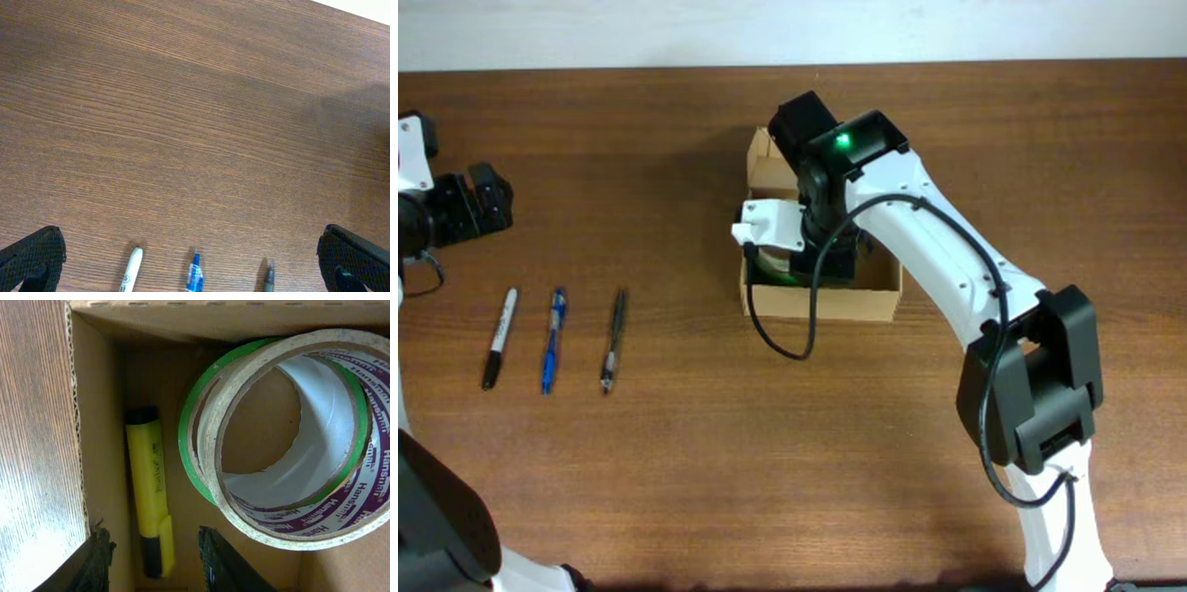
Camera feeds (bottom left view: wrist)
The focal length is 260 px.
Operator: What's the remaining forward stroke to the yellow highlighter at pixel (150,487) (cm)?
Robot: About 7.3 cm
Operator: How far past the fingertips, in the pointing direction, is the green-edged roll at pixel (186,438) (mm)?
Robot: About 58 mm
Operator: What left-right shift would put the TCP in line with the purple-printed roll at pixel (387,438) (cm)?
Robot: 10.3 cm right
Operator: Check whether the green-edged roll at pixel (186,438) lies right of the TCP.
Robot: Yes
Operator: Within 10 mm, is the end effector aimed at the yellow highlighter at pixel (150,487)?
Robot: No
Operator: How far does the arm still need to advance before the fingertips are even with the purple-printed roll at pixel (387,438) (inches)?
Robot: About 1.4 in
